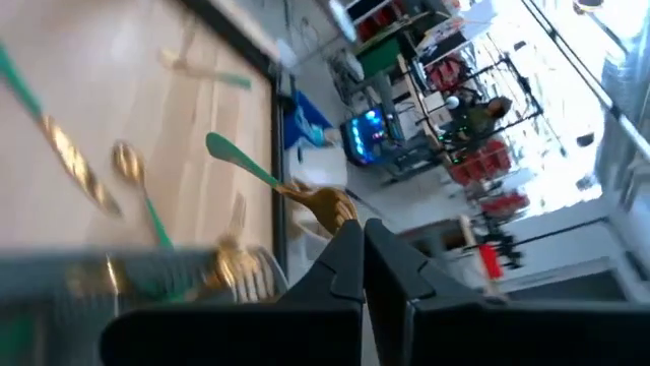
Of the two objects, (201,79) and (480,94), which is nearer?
(201,79)

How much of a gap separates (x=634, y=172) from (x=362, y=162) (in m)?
2.831

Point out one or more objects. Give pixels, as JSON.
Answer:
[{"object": "teal handle", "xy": [239, 158]}]

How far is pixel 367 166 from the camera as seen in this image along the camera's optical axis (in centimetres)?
369.0

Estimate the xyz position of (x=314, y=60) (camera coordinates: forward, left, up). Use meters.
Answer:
(3.739, 0.124, 1.366)

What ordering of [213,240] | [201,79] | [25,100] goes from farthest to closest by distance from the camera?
[201,79], [213,240], [25,100]

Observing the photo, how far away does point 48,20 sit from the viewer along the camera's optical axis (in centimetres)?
40.4

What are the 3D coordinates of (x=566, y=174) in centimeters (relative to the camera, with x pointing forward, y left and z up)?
(387.0, -282.2, 9.0)

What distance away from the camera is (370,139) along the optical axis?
11.397 ft

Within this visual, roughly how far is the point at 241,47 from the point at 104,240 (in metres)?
0.541

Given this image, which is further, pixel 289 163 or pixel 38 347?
pixel 289 163

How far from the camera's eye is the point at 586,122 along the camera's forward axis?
11.996 feet

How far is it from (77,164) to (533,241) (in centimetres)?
458.7

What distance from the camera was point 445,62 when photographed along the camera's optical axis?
14.019 ft

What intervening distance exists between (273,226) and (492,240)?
2971mm

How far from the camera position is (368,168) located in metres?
3.811

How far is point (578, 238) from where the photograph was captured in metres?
3.762

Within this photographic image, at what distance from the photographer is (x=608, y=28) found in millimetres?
3308
